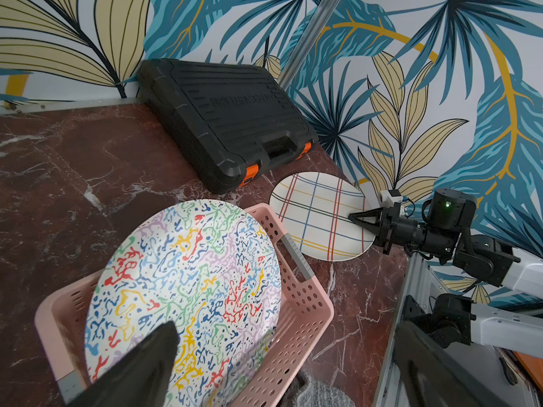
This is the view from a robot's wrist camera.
Question: Find the distance between the surface at <251, 249> and the camera.
Answer: The camera sees the surface at <251, 249> at a depth of 37.0 cm.

Question: Find the distance between the surface at <83, 31> and the camera.
Answer: The camera sees the surface at <83, 31> at a depth of 36.3 cm.

Question: Find the distance between the surface at <467, 25> and the camera.
Answer: The camera sees the surface at <467, 25> at a depth of 50.5 cm.

Question: Find the distance between the surface at <413, 223> and the camera.
Answer: The camera sees the surface at <413, 223> at a depth of 46.0 cm.

